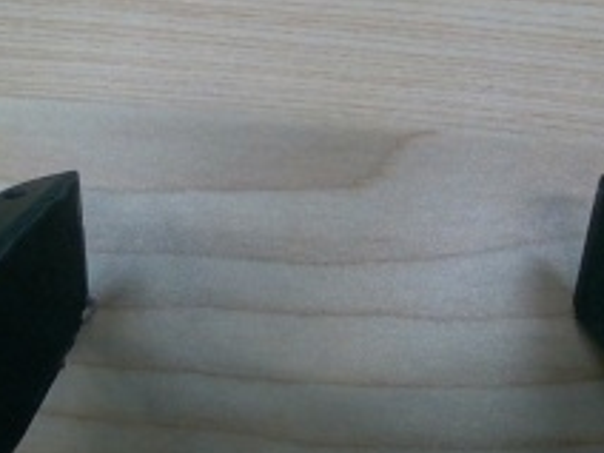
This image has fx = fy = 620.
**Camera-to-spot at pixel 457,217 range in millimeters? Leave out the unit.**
111

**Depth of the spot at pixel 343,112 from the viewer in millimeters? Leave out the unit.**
119

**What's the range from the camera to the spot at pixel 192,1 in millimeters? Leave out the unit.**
130

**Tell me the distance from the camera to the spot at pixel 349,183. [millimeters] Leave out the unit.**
113

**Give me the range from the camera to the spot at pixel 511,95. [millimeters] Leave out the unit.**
122

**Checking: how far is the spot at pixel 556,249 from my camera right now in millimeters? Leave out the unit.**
109

